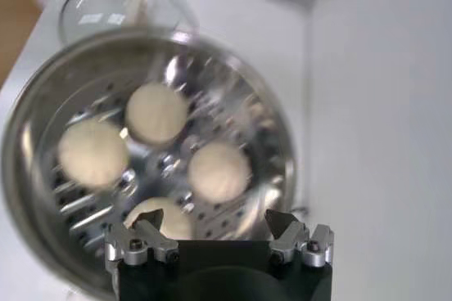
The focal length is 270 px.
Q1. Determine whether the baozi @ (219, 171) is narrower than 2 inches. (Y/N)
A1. N

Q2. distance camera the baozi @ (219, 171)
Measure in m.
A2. about 0.310 metres

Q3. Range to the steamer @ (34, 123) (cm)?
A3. about 28.1 centimetres

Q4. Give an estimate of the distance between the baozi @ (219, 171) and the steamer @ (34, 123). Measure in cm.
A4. about 20.5 centimetres

